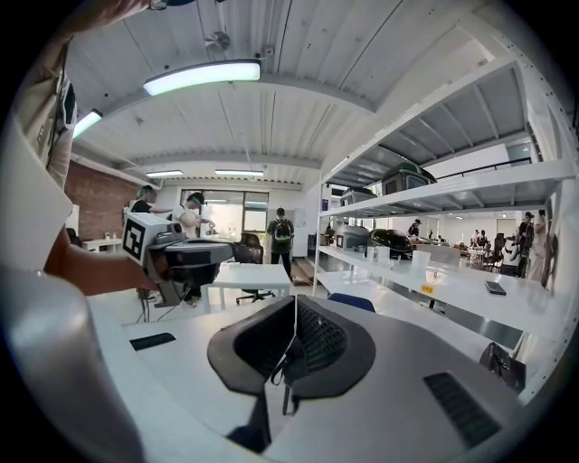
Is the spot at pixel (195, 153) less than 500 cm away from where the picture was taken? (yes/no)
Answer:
yes
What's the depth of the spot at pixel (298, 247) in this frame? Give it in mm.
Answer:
Roughly 4940 mm from the viewpoint.
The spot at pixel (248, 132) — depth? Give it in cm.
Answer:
Estimated at 215.6 cm.
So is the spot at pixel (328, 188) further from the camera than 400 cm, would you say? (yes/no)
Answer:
yes
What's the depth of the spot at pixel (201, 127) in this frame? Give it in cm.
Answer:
Maybe 182.2 cm.
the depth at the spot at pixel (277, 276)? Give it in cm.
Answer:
134.4 cm, roughly.
